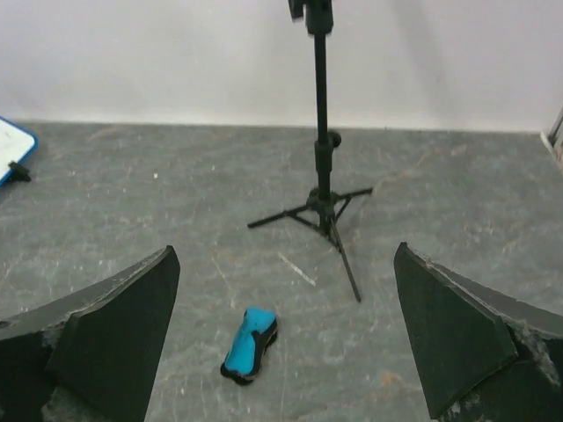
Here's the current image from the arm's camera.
For the blue eraser to line up with the gripper, a person would need to move it in this view to the right.
In camera directions, the blue eraser at pixel <254, 336> must be moved to the stand at pixel <326, 142> by 76 mm right, 204 mm up and 4 mm forward.
